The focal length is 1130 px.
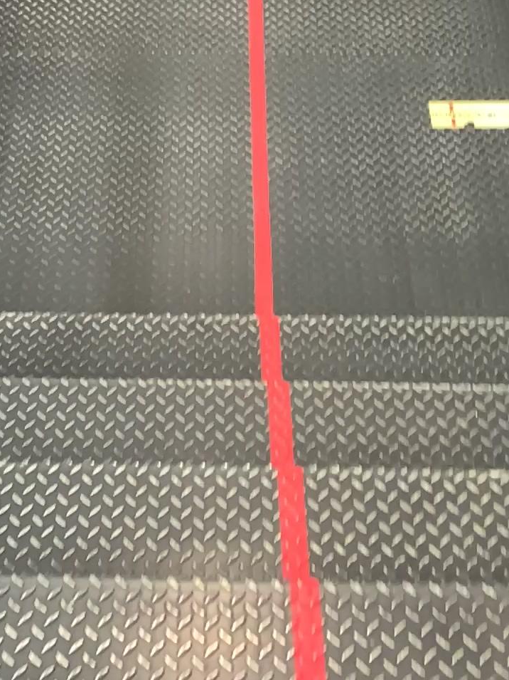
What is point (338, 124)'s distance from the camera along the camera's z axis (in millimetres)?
3463

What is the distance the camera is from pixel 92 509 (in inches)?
86.1

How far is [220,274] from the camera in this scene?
3.10 m

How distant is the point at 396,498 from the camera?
2.28 metres

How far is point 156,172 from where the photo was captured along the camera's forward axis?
3.33 metres

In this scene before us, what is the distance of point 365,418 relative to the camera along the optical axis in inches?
100.0

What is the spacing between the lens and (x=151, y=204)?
3267mm

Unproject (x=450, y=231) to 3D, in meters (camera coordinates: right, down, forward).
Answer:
(0.56, -0.31, 3.27)

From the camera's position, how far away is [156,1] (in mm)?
3770

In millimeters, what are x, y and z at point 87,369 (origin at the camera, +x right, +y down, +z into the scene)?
(-392, 71, 2660)

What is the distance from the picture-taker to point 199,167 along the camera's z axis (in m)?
3.35

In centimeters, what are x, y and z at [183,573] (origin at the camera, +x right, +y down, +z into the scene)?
(-13, 40, 202)
